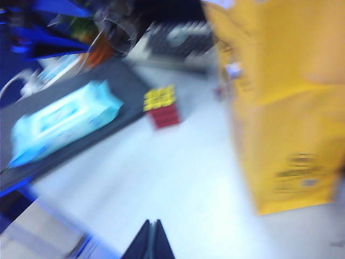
the bag at (275, 97) lateral side: Right.
the cube at (162, 106) observed depth: 46.5 cm.
